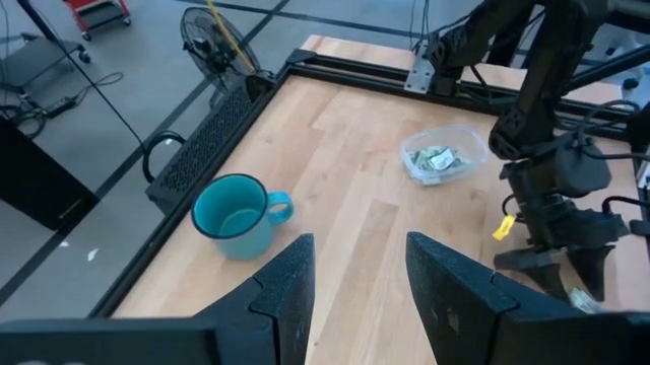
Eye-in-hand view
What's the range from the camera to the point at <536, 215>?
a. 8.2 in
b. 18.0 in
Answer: b.
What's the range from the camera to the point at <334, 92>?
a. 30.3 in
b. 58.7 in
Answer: a.
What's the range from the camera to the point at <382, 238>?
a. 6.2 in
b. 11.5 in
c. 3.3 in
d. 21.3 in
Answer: d.
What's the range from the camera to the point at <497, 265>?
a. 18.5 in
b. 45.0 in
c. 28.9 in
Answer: a.
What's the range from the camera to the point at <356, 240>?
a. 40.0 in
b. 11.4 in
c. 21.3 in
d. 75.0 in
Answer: c.
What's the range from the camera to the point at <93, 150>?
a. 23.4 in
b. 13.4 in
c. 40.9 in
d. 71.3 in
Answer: d.
